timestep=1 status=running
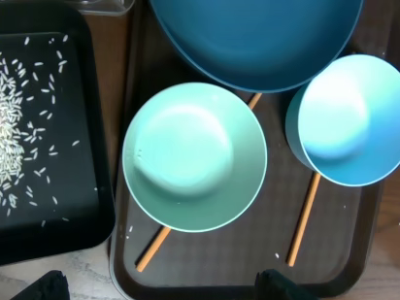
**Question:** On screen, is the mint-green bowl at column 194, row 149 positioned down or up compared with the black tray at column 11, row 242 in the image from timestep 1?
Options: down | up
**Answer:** up

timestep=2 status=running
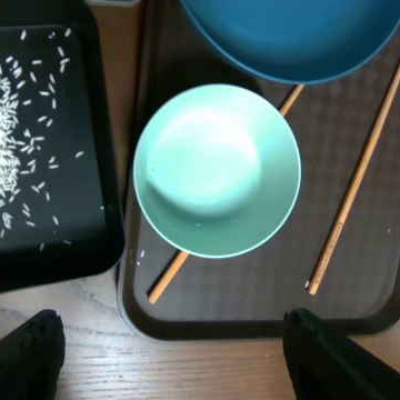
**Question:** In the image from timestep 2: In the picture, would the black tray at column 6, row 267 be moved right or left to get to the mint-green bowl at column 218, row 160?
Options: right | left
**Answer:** right

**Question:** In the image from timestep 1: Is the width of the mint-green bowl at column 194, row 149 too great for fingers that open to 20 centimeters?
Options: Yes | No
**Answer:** No

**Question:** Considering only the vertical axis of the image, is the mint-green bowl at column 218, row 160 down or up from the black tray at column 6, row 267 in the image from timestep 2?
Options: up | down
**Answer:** up

